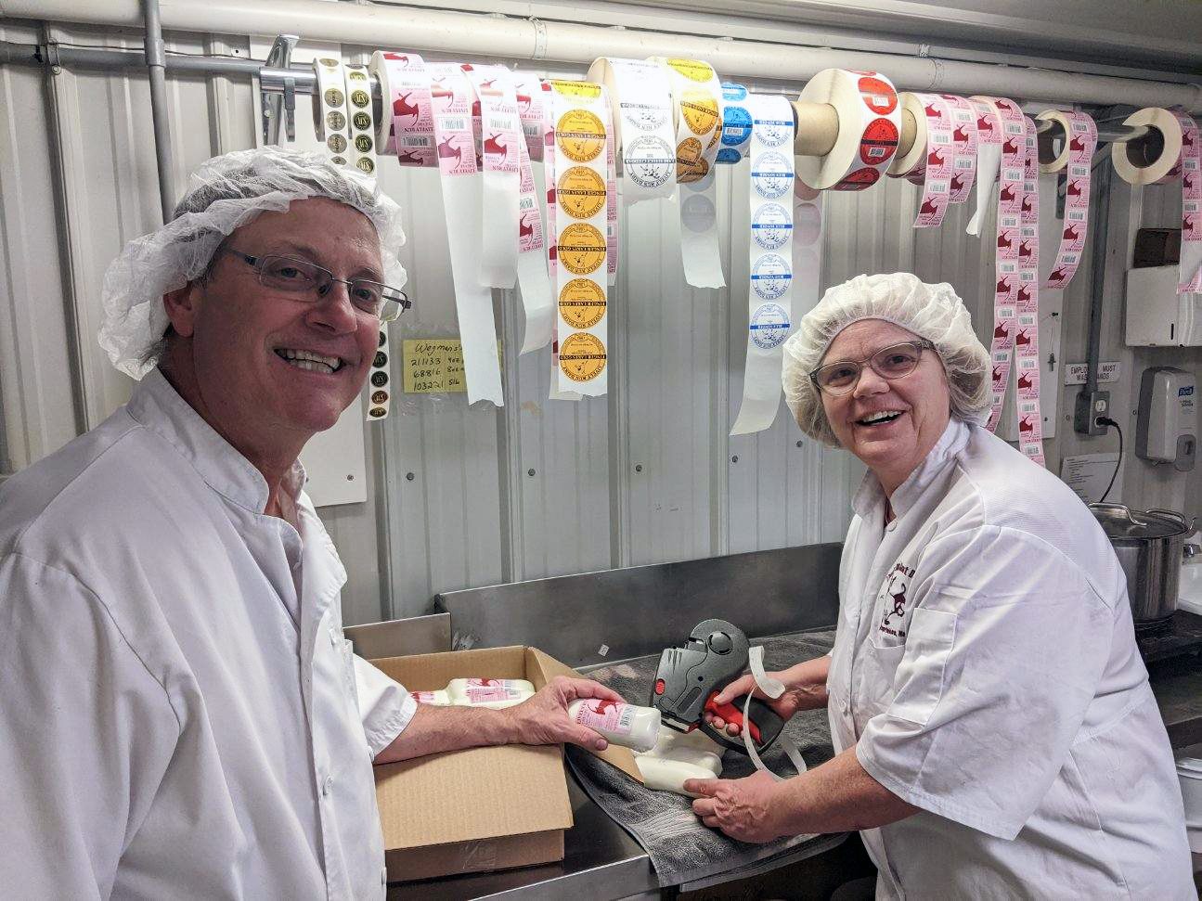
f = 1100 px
**Question:** Set the gripper width for the open cardboard box near (477, 781): how wide is it? Reply in plain English.
**Answer:** The physical width of the open cardboard box near (477, 781) comes out to 11.6 inches.

**Question:** Need depth of the open cardboard box near (477, 781) from the camera. Reply in plain English.
**Answer:** The open cardboard box near (477, 781) appears at a camera distance of 49.3 inches.

**Question:** Next: overall length of the eyeglasses near (322, 284). Reply in plain English.
**Answer:** The longest measurement of the eyeglasses near (322, 284) is around 7.3 inches.

